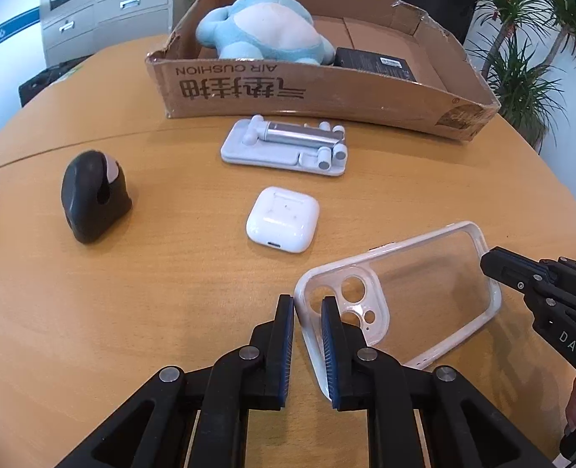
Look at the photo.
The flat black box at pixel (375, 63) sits 26.5 cm from the camera.
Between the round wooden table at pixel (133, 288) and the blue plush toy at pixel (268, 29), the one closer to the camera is the round wooden table.
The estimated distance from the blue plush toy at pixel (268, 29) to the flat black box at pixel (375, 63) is 14.3 cm.
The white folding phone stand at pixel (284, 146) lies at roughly 21.4 cm from the camera.
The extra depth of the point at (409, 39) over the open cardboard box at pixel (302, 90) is 16.5 cm.
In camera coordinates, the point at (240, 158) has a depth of 20.8 cm.
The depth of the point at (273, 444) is 10.0 cm.
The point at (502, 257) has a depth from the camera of 13.3 cm.
